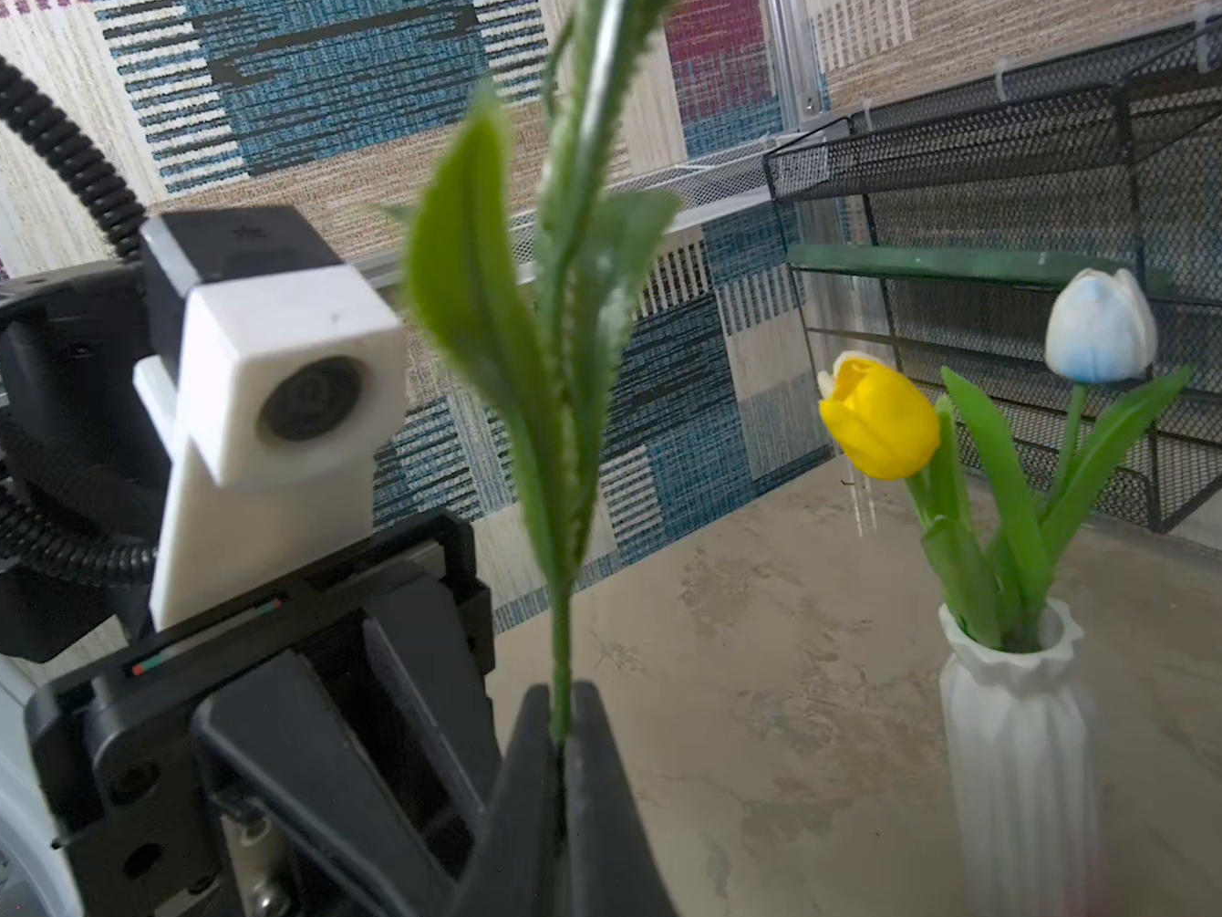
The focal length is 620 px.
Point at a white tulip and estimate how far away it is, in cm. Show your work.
Position in the image: (1102, 335)
Opposite edges: (1100, 272), (1100, 382)
Size in the image = 382 - 272 = 110 px
Actual size ≈ 4.2 cm
Distance from the camera = focal length * actual size / size in the image = 620 * 4.2 / 110 = 23.7 cm
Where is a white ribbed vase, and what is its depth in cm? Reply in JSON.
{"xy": [1017, 708], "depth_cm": 26.9}
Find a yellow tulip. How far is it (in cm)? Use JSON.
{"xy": [883, 422], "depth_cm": 21.8}
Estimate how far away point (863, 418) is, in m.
0.220
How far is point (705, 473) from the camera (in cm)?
81.7
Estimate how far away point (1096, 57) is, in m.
0.467
